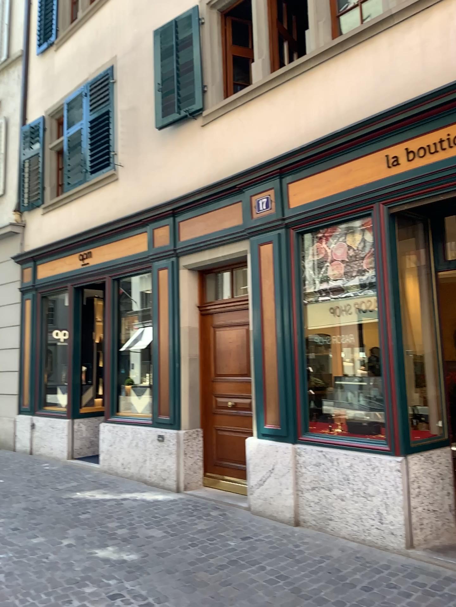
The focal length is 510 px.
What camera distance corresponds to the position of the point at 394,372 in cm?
417

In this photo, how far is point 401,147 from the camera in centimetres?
416

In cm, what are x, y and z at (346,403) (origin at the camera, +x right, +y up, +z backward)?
(112, -97, -482)

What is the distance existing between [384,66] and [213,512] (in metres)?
4.39

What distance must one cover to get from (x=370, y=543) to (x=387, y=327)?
1.75 meters

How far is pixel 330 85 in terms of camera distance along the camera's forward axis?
4684mm

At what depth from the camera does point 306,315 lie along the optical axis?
4973 mm

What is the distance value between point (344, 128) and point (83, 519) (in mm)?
4346

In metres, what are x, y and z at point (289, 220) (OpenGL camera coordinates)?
(0.60, 0.80, -4.97)

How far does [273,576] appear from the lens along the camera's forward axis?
3627mm

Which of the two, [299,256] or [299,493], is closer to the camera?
[299,493]

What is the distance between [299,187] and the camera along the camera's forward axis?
4.88 meters

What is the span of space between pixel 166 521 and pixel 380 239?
321 centimetres

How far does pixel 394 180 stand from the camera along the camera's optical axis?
4.18m

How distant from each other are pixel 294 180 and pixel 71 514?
3.90 m

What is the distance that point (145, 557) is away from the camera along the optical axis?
13.0ft

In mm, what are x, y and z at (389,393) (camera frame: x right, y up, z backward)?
(1314, -753, -4152)

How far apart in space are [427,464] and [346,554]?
3.31ft

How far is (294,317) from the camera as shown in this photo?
495cm
